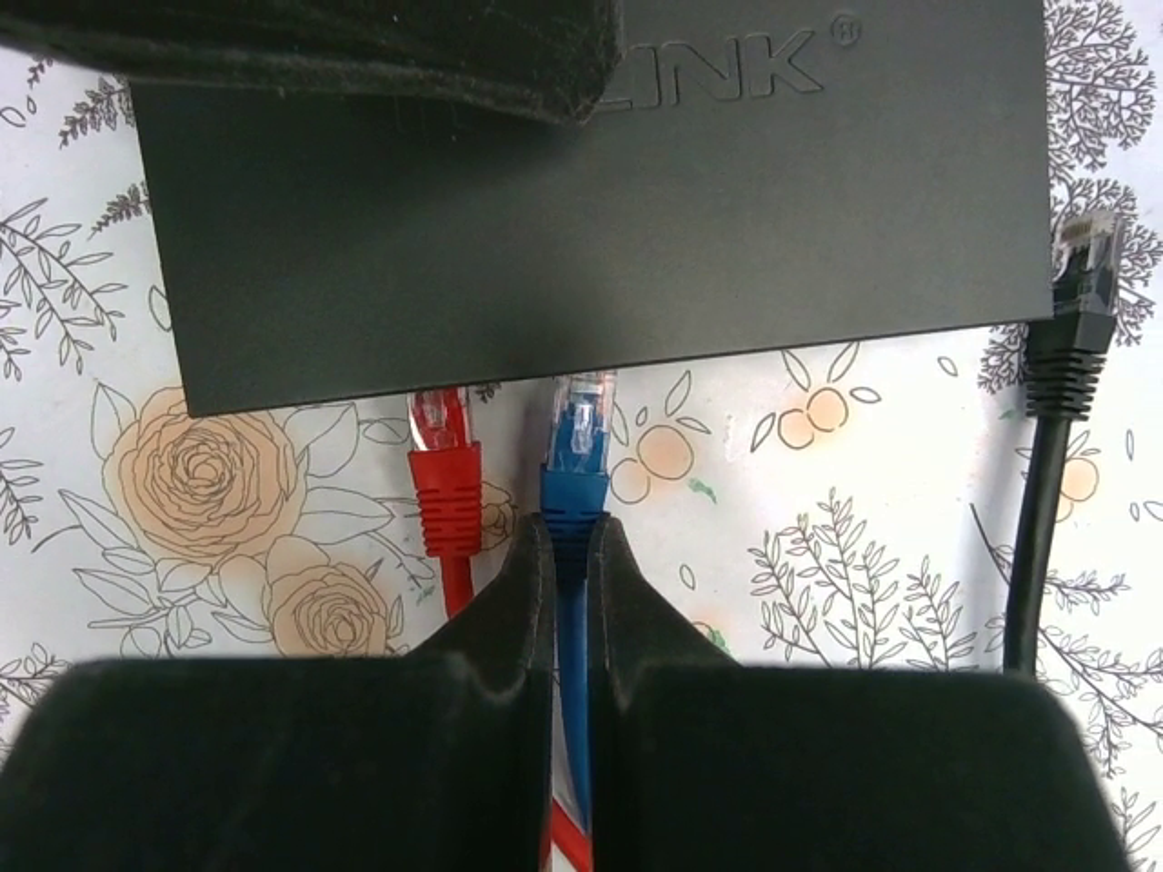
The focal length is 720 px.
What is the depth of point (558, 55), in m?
0.093
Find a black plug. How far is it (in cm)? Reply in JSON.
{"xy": [1073, 300], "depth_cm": 14.5}
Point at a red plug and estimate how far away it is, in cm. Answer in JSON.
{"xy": [442, 476], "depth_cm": 14.1}
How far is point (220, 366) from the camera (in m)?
0.124
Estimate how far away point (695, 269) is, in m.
0.126
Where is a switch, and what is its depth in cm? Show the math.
Position in the image: (600, 200)
Opposite edges: (159, 238), (1045, 135)
Apparent size = sqrt((1045 - 159)**2 + (238 - 135)**2) = 892 px
True size ~ 15.5 cm
Distance = focal length * true size / apparent size = 720 * 15.5 / 892 = 12.5 cm
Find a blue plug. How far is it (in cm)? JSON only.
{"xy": [578, 427], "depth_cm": 14.0}
